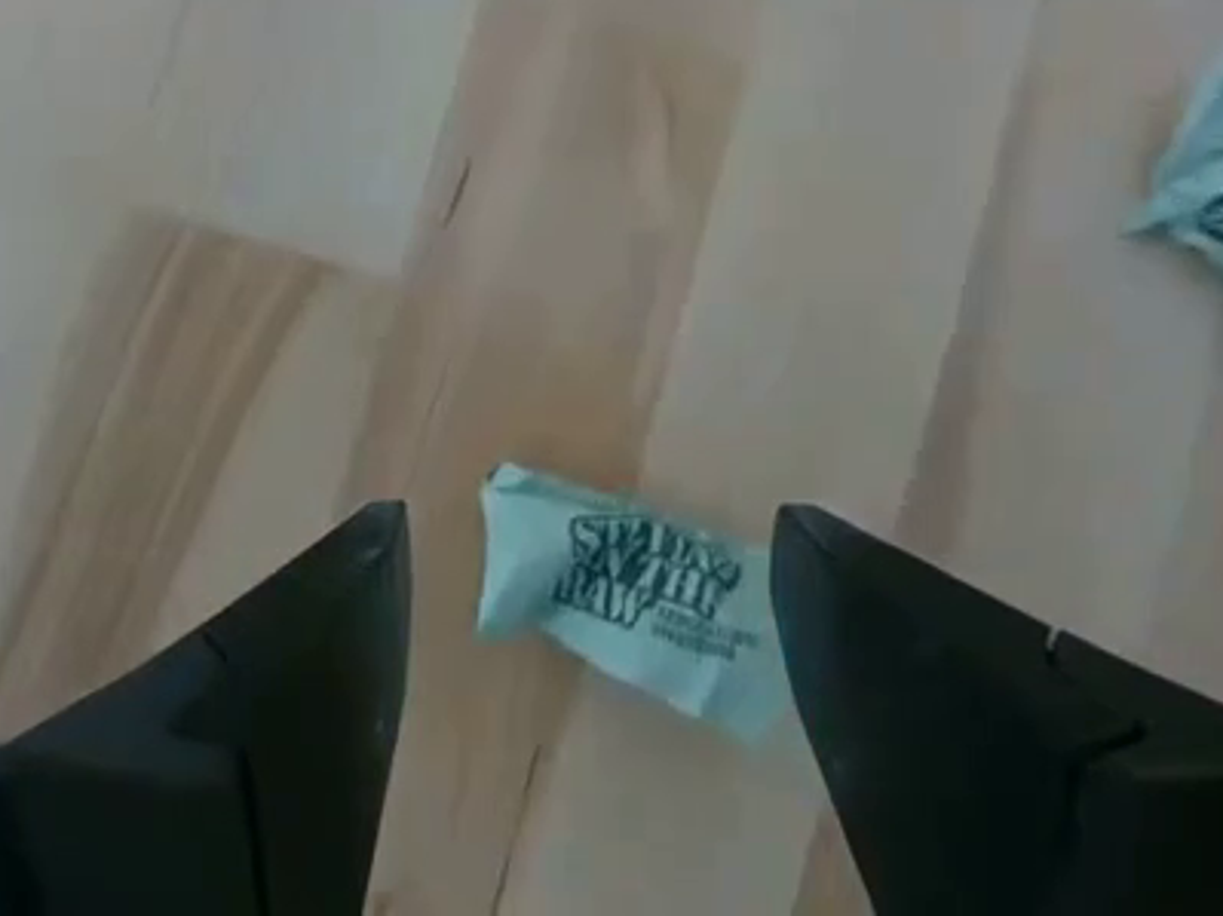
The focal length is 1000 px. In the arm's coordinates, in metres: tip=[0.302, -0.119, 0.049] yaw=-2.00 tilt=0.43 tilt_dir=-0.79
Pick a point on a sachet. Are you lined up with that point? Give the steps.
Sachet: at (629, 592)
Spot straight below the gripper: (533, 524)
Offset right in the image: about 0.015 m
Offset up in the image: about -0.011 m
Image right, in the arm's axes = (cos(yaw), sin(yaw)) = (cos(-2.00), sin(-2.00)) = (-0.416, -0.909)
Image up, in the arm's axes = (-sin(yaw), cos(yaw)) = (0.909, -0.416)
Move = offset right * image right + offset up * image up = 0.015 * (-0.416, -0.909) + (-0.011) * (0.909, -0.416) = (-0.016, -0.009) m
Goal = tip + move = (0.302, -0.119) + (-0.016, -0.009) = (0.286, -0.128) m
Distance to move = sqrt((-0.016)^2 + (-0.009)^2) = 0.018 m
Lined up (within 0.02 m)? 0.018 < 0.02, so yes
